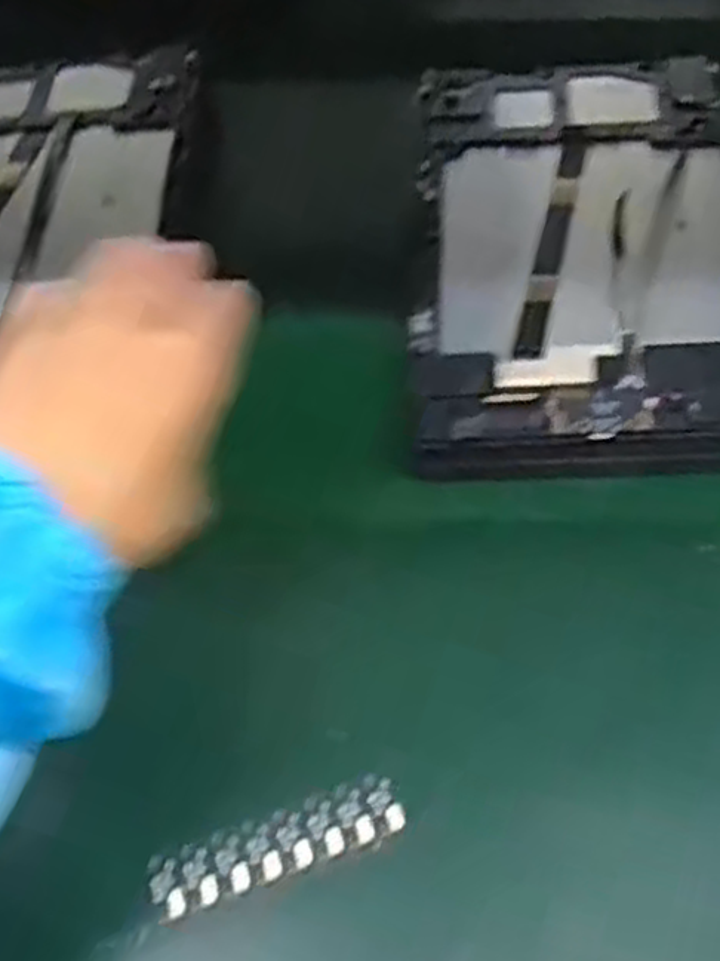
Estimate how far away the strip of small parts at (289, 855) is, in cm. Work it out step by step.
Edges: (146, 895), (400, 799)
Physical size ≈ 8.6 cm
Size in pixels = √((400 - 146)² + (895 - 799)²) = 272 px
Focal length ≈ 1060 px
Distance from the camera = focal length × physical size / size in pixels = 1060 × 8.6 / 272 = 33.5 cm
